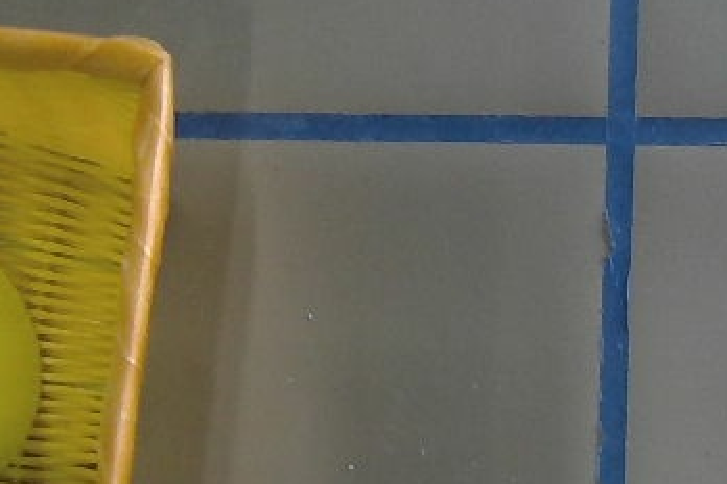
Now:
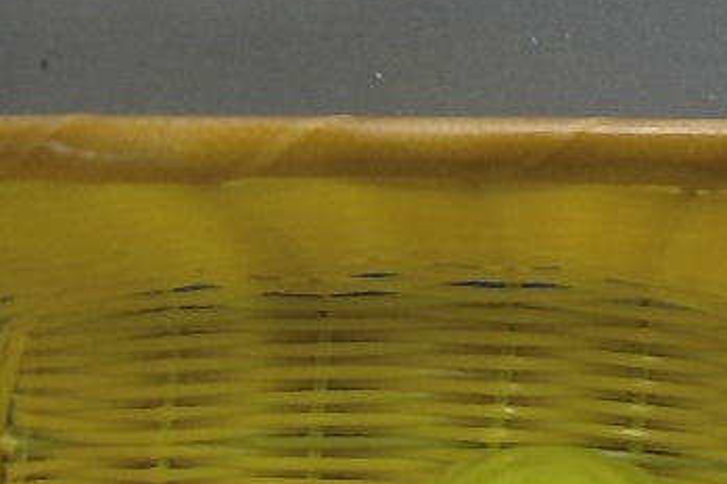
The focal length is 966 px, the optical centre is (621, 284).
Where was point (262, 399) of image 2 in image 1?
out of view
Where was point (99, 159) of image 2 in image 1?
out of view
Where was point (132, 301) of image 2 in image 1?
out of view
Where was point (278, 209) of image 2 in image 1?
out of view
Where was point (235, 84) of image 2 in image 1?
out of view
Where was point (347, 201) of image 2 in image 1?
out of view
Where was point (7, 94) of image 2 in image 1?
out of view
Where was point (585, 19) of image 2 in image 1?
out of view
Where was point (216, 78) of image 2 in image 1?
out of view
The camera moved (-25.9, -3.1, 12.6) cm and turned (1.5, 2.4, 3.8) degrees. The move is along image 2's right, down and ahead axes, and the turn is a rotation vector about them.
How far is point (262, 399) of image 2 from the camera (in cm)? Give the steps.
In image 1: out of view, so can't triangulate
Depth by eye: about 22.5 cm
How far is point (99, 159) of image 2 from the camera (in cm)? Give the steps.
In image 1: out of view, so can't triangulate
Depth by eye: about 16.8 cm
